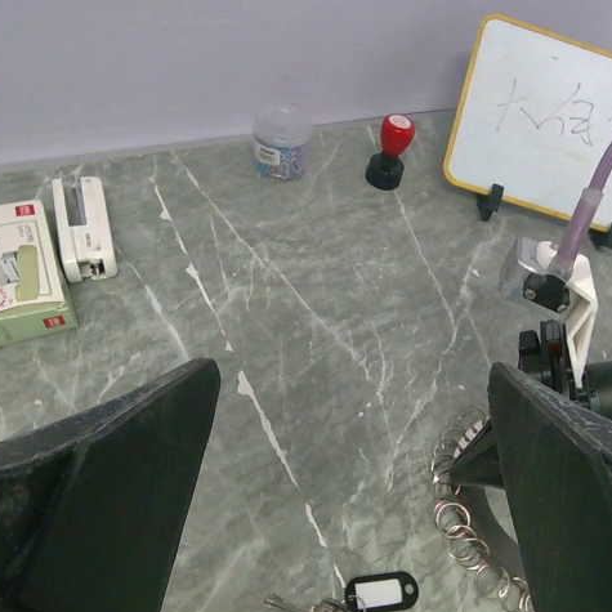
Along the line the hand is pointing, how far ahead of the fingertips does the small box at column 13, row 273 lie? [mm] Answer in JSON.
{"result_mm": 163}

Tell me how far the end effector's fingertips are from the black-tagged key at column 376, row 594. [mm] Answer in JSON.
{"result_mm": 230}

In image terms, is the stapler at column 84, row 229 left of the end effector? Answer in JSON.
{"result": true}

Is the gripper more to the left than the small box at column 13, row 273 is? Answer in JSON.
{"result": false}

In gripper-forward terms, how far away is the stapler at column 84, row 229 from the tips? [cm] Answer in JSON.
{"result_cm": 22.4}

